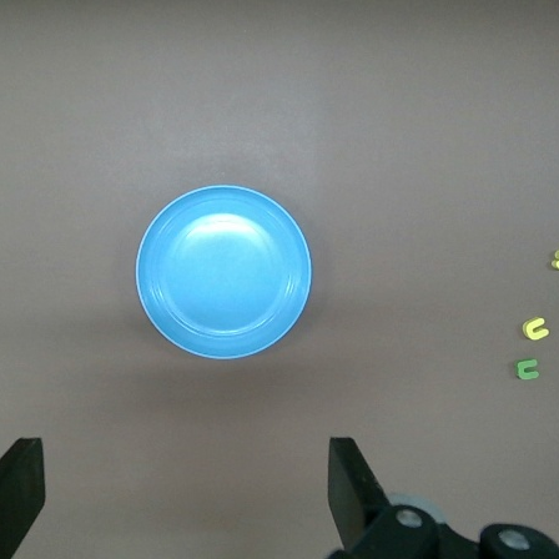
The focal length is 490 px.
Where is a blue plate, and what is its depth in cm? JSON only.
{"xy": [223, 273], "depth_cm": 56.6}
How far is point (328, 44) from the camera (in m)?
0.545
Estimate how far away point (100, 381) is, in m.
0.584
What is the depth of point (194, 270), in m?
0.565
